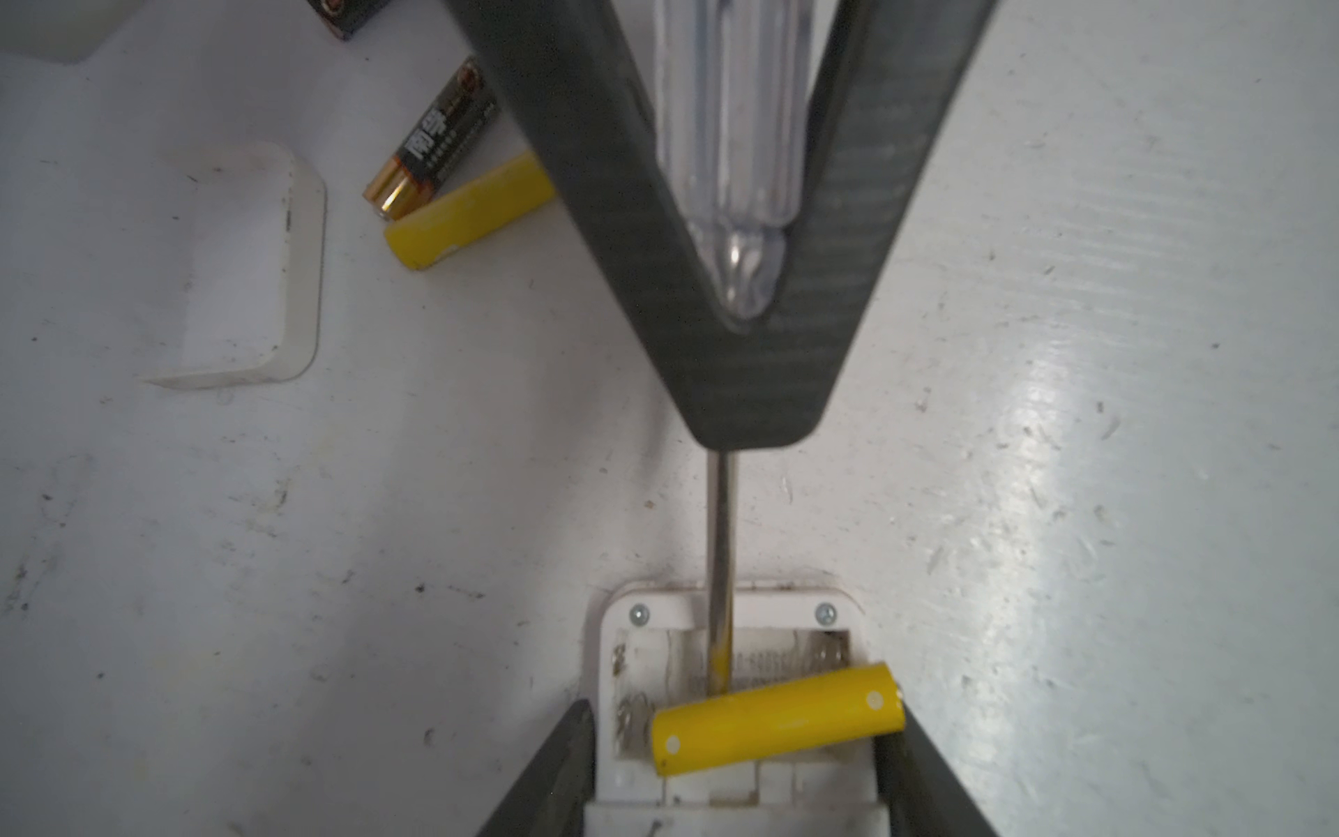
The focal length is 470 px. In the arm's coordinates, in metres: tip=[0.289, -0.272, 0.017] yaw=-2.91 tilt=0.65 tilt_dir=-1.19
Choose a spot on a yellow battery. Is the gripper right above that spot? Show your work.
Yellow battery: at (834, 707)
Going straight down, the gripper lands at: (712, 724)
Error right in the image ≈ 0.022 m
Error up in the image ≈ 0.007 m
Image right, in the arm's axes = (cos(yaw), sin(yaw)) = (cos(-2.91), sin(-2.91)) = (-0.973, -0.230)
Image up, in the arm's axes = (-sin(yaw), cos(yaw)) = (0.230, -0.973)
Move = error right · image right + error up · image up = 0.022 · (-0.973, -0.230) + 0.007 · (0.230, -0.973) = (-0.020, -0.012) m
New position = tip + move = (0.289, -0.272) + (-0.020, -0.012) = (0.269, -0.284) m
Length of the move = √((-0.020)² + (-0.012)²) = 0.023 m
Lined up (within 0.02 m)? 0.023 ≥ 0.02, so no
